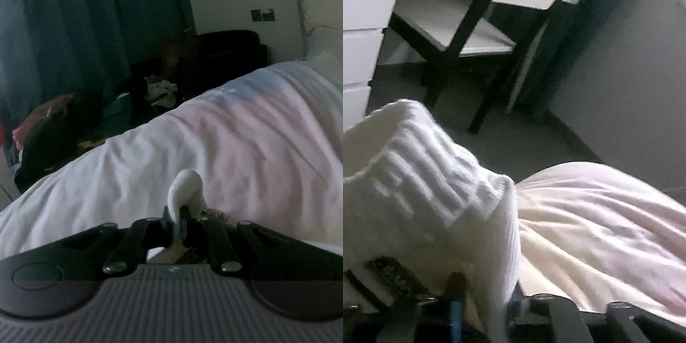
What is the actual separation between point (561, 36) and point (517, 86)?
12.24 inches

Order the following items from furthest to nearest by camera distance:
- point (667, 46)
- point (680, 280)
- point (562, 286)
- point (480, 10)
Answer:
point (667, 46) > point (480, 10) > point (680, 280) > point (562, 286)

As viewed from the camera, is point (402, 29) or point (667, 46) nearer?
point (402, 29)

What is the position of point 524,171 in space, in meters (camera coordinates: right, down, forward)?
(0.040, 0.001, 1.409)

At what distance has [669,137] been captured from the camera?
135.2 cm

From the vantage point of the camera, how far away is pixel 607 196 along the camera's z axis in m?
0.348

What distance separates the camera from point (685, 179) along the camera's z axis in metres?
1.333

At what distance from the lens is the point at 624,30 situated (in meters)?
1.374

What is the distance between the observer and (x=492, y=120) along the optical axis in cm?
155.4

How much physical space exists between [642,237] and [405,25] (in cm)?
97.3

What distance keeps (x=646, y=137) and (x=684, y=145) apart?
0.567 feet

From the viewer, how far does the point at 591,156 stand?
160.3 cm

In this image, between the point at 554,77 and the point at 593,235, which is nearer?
the point at 593,235

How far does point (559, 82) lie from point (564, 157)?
0.343 m

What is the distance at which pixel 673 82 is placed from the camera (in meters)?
1.299

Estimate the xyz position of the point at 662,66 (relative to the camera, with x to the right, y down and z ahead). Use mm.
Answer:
(610, -436, 1315)

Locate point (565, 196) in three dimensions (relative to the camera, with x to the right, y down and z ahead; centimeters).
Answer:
(4.9, 2.3, 33.5)

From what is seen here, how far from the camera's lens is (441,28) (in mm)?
1030

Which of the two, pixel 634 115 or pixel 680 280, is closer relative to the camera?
pixel 680 280

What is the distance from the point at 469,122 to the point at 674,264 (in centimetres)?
126.0

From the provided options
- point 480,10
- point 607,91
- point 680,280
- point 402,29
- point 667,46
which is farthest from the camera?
point 607,91

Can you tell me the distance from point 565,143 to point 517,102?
0.301 meters

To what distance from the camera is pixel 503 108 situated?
1650 millimetres
